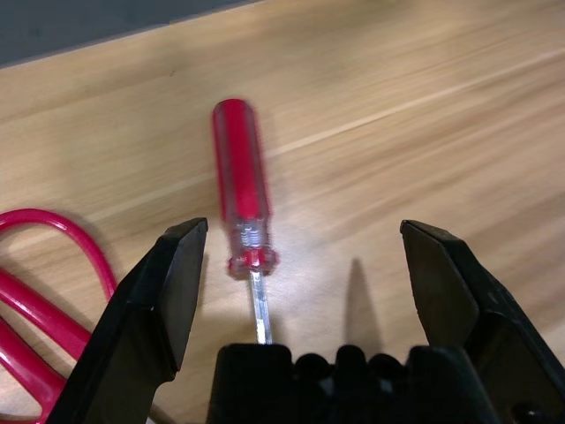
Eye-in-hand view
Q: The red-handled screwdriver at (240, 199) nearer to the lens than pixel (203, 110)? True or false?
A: true
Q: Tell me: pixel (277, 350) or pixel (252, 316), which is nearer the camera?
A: pixel (277, 350)
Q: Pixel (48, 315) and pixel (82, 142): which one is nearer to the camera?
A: pixel (48, 315)
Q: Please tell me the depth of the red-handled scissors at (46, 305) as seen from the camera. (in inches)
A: approximately 6.0 inches
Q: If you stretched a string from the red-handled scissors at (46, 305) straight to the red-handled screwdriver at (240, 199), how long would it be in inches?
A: approximately 3.8 inches
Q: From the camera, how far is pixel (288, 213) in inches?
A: approximately 6.9 inches
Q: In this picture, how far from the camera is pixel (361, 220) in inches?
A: approximately 7.0 inches
